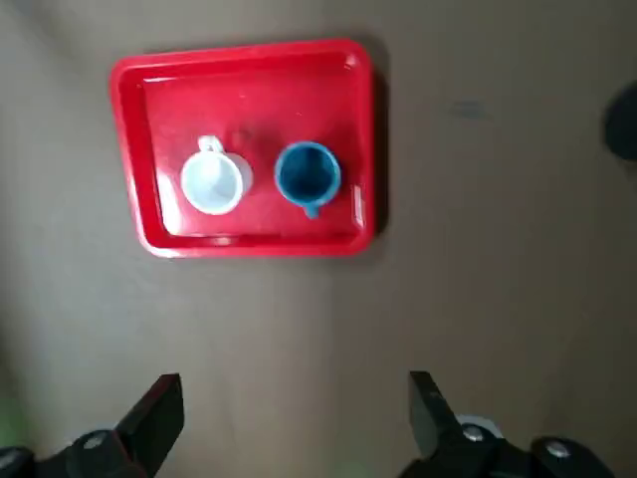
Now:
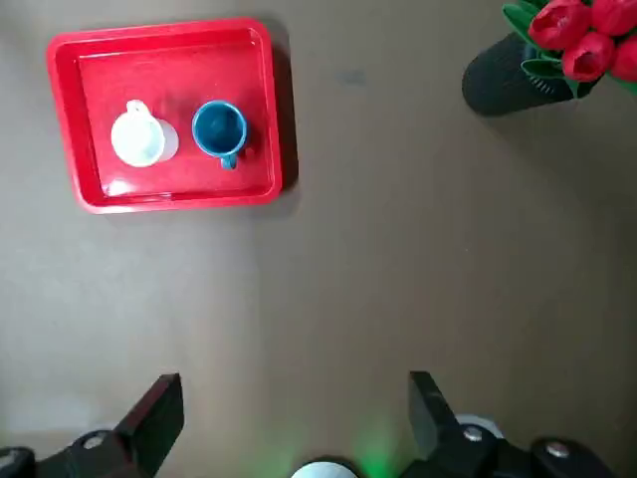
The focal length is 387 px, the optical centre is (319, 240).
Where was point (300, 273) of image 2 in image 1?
[383, 330]
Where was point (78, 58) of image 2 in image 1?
[143, 82]
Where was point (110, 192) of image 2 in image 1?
[174, 231]
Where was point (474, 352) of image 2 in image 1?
[579, 427]
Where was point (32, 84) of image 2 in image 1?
[93, 111]
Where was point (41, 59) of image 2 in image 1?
[103, 83]
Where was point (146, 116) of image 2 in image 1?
[221, 155]
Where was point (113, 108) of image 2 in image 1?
[182, 140]
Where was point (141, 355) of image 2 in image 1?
[202, 401]
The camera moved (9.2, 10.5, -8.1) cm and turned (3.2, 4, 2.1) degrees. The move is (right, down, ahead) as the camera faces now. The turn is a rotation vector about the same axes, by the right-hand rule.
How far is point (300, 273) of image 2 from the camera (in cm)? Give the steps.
Match in image 1: (383, 330)
Lens distortion: small
Without the rotation = (383, 330) rotated by (-3.2, -4, -2.1) degrees = (360, 350)
Shift in y = 350 - 273 = 77 px
Pixels from centre = 350 - 240 = 110 px
Depth = (focal length * move down - pixels from centre * move ahead) / shift = (387 * 10.5 - 110 * (-8.1)) / 77 = (4063.5 - (-891)) / 77 = 4954.5 / 77 = 64.3 cm
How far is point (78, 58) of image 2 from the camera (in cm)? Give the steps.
Match in image 1: (143, 82)
Lens distortion: small
Without the rotation = (143, 82) rotated by (-3.2, -4, -2.1) degrees = (108, 109)
Shift in y = 109 - 58 = 51 px
Pixels from centre = 109 - 240 = -131 px
Depth = (focal length * move down - pixels from centre * move ahead) / shift = (387 * 10.5 - (-131) * (-8.1)) / 51 = (4063.5 - 1061.1) / 51 = 3002.4 / 51 = 58.9 cm
